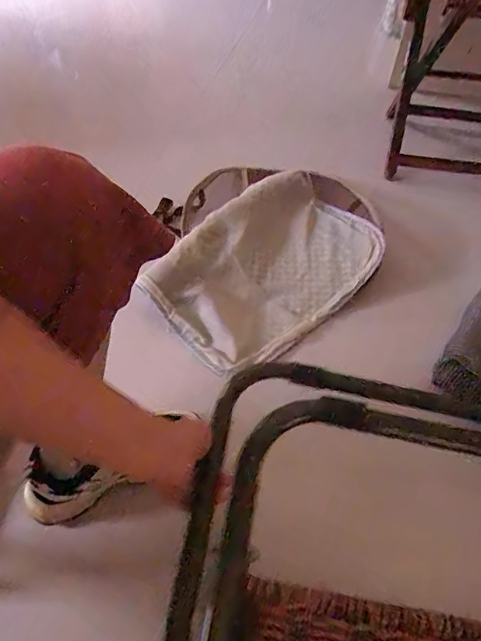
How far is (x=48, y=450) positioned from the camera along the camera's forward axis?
0.534m

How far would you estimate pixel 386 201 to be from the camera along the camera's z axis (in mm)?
1016

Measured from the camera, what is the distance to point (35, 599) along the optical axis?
55.4 centimetres

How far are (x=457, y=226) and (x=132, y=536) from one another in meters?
0.943

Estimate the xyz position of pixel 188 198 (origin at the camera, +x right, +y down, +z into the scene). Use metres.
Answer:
(-0.112, -0.262, 0.925)

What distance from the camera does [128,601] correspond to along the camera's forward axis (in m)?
0.554

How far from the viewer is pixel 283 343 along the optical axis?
0.770m

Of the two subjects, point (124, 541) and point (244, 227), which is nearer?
point (124, 541)

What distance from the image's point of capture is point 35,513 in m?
0.572

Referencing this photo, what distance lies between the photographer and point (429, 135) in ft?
3.707

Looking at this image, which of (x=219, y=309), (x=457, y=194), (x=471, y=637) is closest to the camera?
(x=471, y=637)

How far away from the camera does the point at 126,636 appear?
53.4 cm

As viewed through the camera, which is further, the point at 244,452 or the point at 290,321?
the point at 290,321

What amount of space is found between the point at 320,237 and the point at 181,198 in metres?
0.307

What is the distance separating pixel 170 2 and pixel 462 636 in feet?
3.067

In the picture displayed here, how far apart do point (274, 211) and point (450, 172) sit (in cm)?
42.6

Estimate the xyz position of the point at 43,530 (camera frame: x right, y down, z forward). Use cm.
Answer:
(-26.6, 28.5, 58.5)

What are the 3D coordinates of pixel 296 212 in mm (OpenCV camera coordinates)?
(114, -221, 887)

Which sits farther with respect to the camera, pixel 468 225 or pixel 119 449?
pixel 468 225

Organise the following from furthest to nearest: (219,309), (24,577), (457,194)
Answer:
1. (457,194)
2. (219,309)
3. (24,577)

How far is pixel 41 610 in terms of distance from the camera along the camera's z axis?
54.8 centimetres

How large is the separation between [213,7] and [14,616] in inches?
32.64

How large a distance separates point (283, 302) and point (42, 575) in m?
0.563
